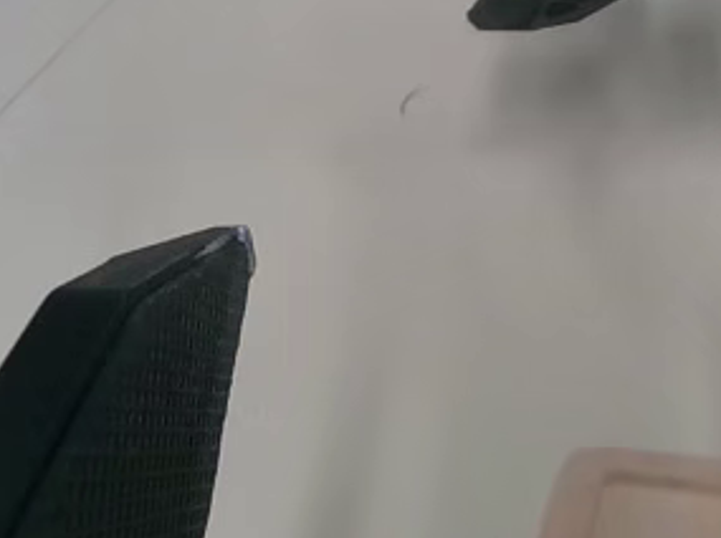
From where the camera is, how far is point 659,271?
245 mm

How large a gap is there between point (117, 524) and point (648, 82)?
270mm

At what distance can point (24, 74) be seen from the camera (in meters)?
0.413

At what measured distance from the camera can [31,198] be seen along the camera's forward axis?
33.7cm

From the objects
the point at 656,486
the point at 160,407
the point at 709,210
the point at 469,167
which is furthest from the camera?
the point at 469,167

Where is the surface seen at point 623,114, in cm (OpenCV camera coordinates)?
(8.1, -4.7, 29.9)

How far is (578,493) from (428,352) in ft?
0.185

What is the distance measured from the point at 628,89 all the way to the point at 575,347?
4.49 inches

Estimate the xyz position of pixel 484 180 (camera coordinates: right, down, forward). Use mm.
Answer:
(36, -26, 291)

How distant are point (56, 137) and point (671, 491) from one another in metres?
0.255

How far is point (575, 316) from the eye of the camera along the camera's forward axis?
0.787 feet

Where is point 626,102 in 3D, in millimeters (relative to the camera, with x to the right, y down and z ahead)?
(84, -52, 305)

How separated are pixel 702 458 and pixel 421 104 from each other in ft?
0.553

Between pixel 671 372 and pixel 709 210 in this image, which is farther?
pixel 709 210

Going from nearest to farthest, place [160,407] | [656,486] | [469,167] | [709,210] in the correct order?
[160,407] < [656,486] < [709,210] < [469,167]

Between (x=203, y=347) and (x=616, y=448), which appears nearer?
(x=203, y=347)

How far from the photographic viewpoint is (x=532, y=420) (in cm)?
21.9

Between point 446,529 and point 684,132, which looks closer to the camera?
point 446,529

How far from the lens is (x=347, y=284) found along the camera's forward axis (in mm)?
269

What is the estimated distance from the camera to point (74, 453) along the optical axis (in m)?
0.070

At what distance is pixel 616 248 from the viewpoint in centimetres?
25.5

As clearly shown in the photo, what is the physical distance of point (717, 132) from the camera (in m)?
0.282

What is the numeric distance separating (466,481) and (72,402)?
0.496 feet
